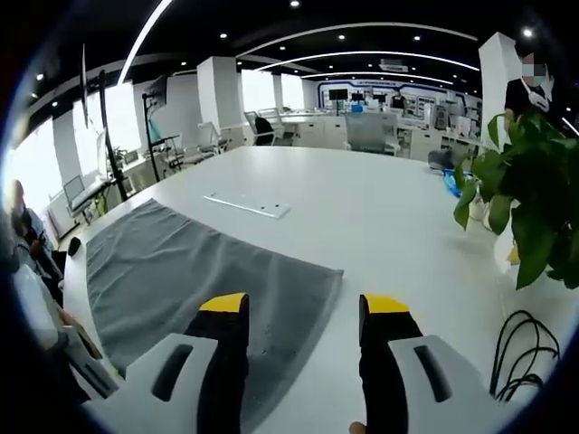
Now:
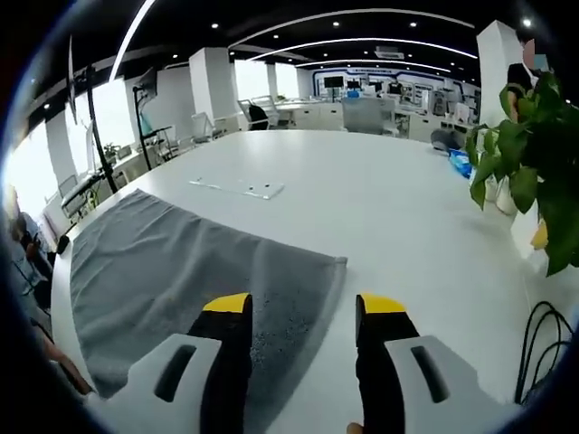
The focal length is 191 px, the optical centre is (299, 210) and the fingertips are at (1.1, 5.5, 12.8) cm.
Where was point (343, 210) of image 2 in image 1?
[342, 230]
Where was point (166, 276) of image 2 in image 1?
[190, 283]
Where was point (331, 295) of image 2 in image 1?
[329, 301]
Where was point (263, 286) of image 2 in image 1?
[275, 294]
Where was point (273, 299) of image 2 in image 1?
[281, 306]
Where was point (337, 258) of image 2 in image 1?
[336, 270]
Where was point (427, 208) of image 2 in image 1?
[416, 228]
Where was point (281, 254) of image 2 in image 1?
[291, 266]
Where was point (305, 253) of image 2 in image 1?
[309, 266]
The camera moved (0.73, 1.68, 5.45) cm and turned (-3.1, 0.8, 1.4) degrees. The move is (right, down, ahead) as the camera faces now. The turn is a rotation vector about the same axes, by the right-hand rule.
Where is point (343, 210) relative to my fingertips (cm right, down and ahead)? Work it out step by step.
Same point in image 1: (342, 230)
Lens distortion: small
With the camera's turn undone = (342, 230) rotated by (3.1, -0.8, -1.4) degrees = (339, 219)
Shift in y = 219 - 210 = 9 px, too small to triangulate
Estimated depth ~ 29.2 cm
Right of the camera ~ 6.9 cm
Down from the camera ~ -0.1 cm
Offset = (right, down, depth) - fingertips = (6.9, -0.1, 29.2) - (1.1, 5.5, 12.8) = (5.8, -5.6, 16.4) cm
Between the fingers? no
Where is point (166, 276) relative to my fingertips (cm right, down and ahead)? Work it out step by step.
Same point in image 1: (190, 283)
Lens distortion: too large to triangulate
Estimated depth ~ 19.8 cm
Right of the camera ~ -17.8 cm
Down from the camera ~ 8.7 cm
Offset = (right, down, depth) - fingertips = (-17.8, 8.7, 19.8) - (1.1, 5.5, 12.8) = (-18.9, 3.2, 7.0) cm
Between the fingers? no
